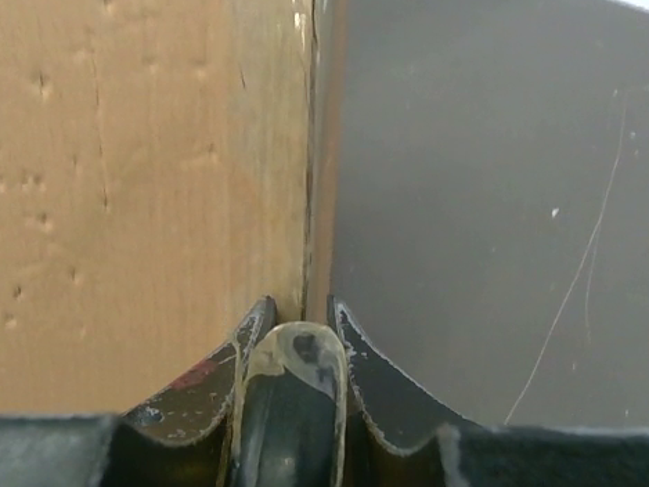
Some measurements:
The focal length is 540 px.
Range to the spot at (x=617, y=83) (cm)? 42.5 cm
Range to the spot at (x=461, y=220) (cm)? 32.5 cm
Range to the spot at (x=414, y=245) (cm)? 31.2 cm
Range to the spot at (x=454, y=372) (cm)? 25.6 cm
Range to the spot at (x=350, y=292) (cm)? 28.9 cm
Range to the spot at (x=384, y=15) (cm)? 51.5 cm
